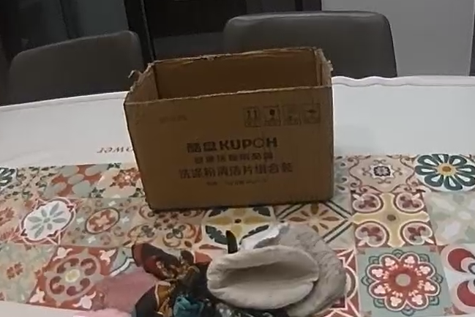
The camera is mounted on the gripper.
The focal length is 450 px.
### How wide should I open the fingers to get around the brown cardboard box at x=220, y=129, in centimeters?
about 22.7cm

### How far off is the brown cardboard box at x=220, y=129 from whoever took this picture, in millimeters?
about 487mm

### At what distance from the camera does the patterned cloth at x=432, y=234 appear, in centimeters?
about 49.3cm

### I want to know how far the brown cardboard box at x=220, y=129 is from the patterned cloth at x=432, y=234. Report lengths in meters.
about 0.264m

